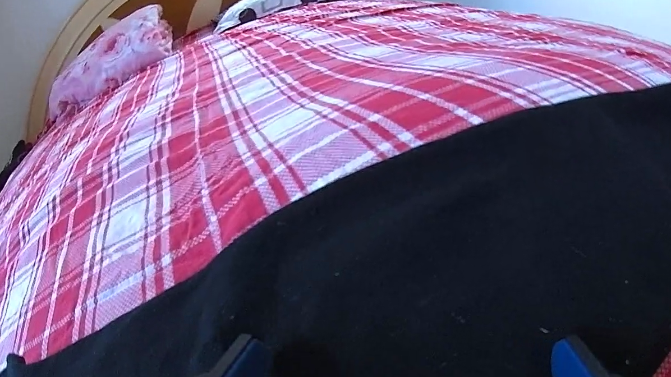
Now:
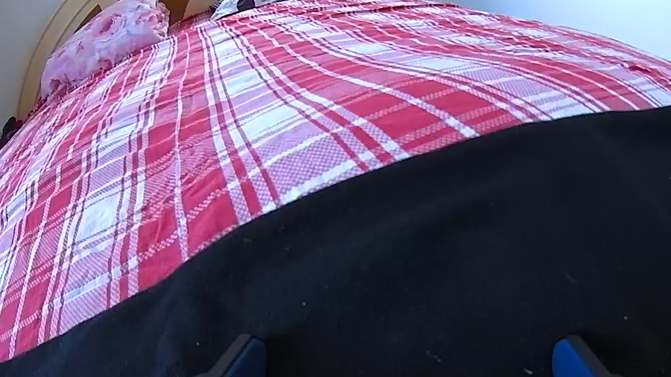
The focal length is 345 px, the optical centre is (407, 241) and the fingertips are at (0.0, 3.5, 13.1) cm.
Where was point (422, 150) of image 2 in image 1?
[435, 137]
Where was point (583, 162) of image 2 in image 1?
[583, 140]
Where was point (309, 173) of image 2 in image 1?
[332, 165]
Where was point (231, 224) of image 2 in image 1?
[262, 215]
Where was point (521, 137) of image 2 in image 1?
[526, 120]
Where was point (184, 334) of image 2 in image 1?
[222, 313]
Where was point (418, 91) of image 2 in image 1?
[427, 87]
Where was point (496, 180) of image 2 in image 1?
[504, 159]
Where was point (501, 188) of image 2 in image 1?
[509, 166]
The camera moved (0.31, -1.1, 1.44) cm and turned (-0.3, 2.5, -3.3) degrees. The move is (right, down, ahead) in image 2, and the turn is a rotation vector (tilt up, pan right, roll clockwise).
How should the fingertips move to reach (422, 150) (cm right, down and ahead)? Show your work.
Same point in image 1: (435, 137)
Lens distortion: too large to triangulate
Depth ≈ 17.0 cm
Right of the camera = (x - centre x) × depth / focal length = (422 - 407) × 17.0 / 345 = 0.7 cm
Down from the camera = (y - centre y) × depth / focal length = (150 - 241) × 17.0 / 345 = -4.5 cm
From the fingertips = (right, down, depth) - fingertips = (0.7, -4.5, 17.0) - (0.0, 3.5, 13.1) = (0.7, -8.0, 3.9) cm
Between the fingers? no
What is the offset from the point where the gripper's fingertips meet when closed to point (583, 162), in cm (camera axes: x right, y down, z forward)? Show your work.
Same point in image 1: (583, 140)
Lens distortion: too large to triangulate
Depth ≈ 15.1 cm
Right of the camera ≈ 8.7 cm
Down from the camera ≈ -3.9 cm
From the fingertips = (right, down, depth) - fingertips = (8.7, -3.9, 15.1) - (0.0, 3.5, 13.1) = (8.7, -7.4, 2.0) cm
Between the fingers? no
